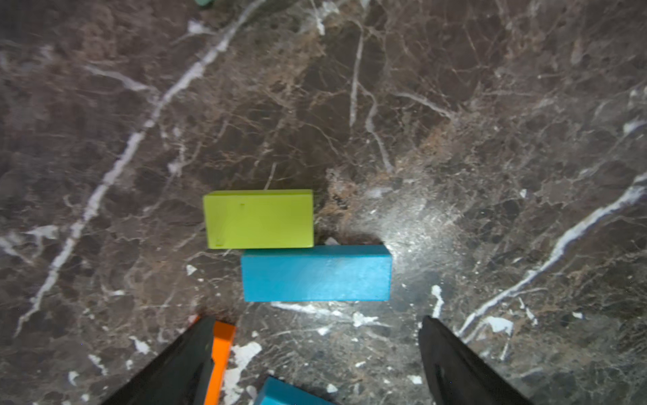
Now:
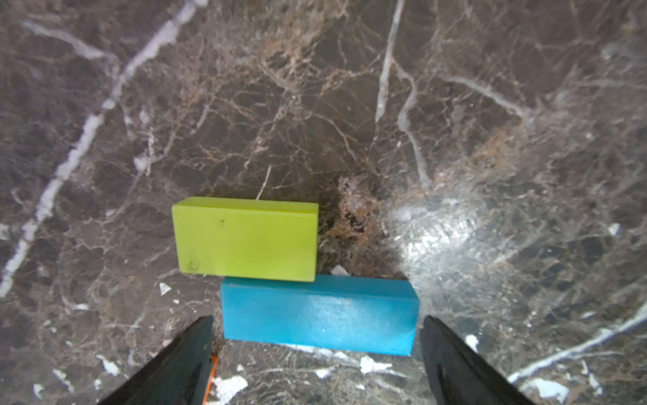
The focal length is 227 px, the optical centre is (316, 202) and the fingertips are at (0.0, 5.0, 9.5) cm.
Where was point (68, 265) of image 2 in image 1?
[108, 257]
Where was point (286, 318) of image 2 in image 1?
[292, 279]
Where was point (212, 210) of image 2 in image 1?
[234, 197]
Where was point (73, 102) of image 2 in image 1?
[121, 123]
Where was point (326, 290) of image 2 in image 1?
[322, 254]
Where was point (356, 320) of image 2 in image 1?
[347, 276]
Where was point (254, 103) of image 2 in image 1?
[261, 118]
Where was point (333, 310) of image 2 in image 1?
[328, 269]
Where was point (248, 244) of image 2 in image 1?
[262, 222]
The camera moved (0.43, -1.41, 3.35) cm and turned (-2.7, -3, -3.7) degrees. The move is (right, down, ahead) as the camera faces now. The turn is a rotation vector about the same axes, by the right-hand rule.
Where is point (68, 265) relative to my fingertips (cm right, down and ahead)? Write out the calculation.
Match in image 1: (108, 257)
Lens distortion: small
Without the rotation = (108, 257) rotated by (2.7, 3, 3.7) degrees = (128, 231)
Shift in x = 128 − 68 = 60 px
Pixels from centre = 128 − 316 = -188 px
Depth = (focal length × move right − pixels from centre × move ahead) ÷ shift = (227 × 0.43 − (-188) × 3.35) ÷ 60 = (97.61 − (-629.8)) ÷ 60 = 727.41 ÷ 60 = 12.1 cm
Right of the camera ≈ -13.3 cm
Down from the camera ≈ 3.2 cm
Offset = (right, down, depth) − fingertips = (-13.3, 3.2, 12.1) − (0.0, 5.0, 9.5) = (-13.3, -1.8, 2.6) cm
Between the fingers? no
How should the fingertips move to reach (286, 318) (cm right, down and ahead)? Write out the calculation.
Match in image 1: (292, 279)
Lens distortion: small
Without the rotation = (292, 279) rotated by (2.7, 3, 3.7) degrees = (300, 266)
Shift in y = 266 − 318 = -52 px
Pixels from centre = 266 − 202 = 64 px
Depth = (focal length × move down − pixels from centre × move ahead) ÷ shift = (227 × (-1.41) − 64 × 3.35) ÷ (-52) = (-320.07 − 214.4) ÷ (-52) = -534.47 ÷ (-52) = 10.3 cm
Right of the camera ≈ -1.4 cm
Down from the camera ≈ 4.9 cm
Offset = (right, down, depth) − fingertips = (-1.4, 4.9, 10.3) − (0.0, 5.0, 9.5) = (-1.4, -0.1, 0.8) cm
Between the fingers? maybe
